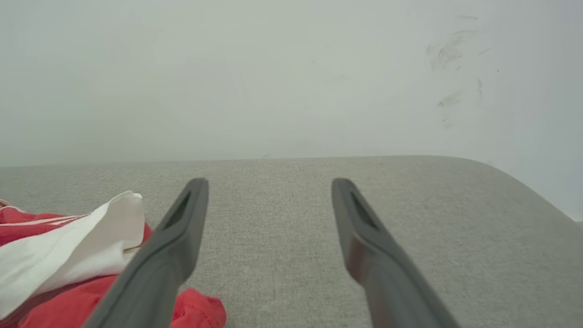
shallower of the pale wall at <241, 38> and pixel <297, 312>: Pixel <297, 312>.
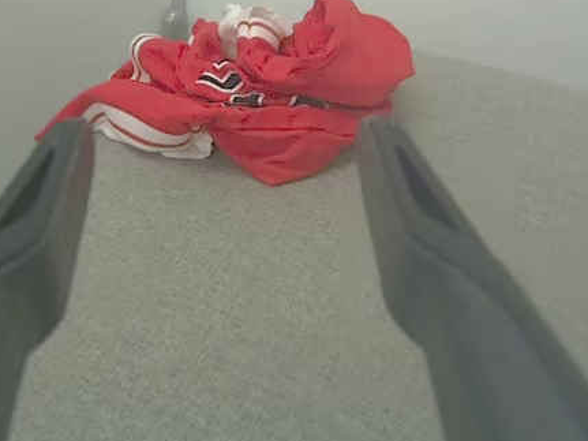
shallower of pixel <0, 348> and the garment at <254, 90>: Pixel <0, 348>.
